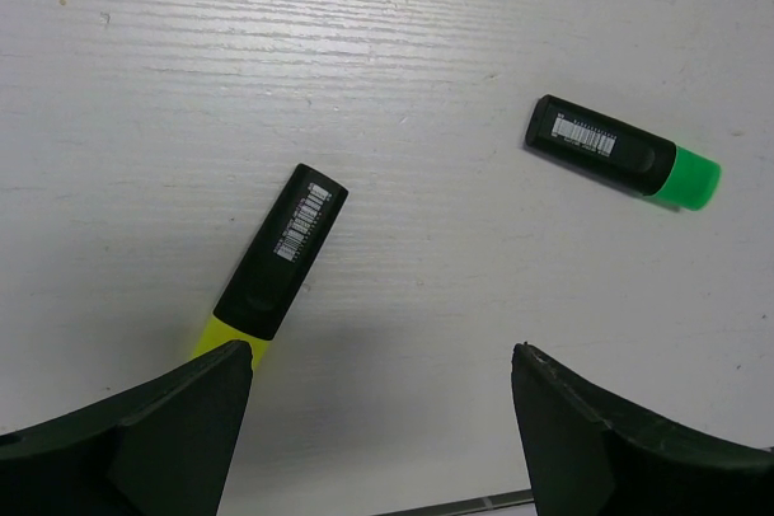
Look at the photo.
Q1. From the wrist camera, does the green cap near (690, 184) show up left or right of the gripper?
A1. right

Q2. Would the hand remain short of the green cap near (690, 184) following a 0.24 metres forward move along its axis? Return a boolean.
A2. false

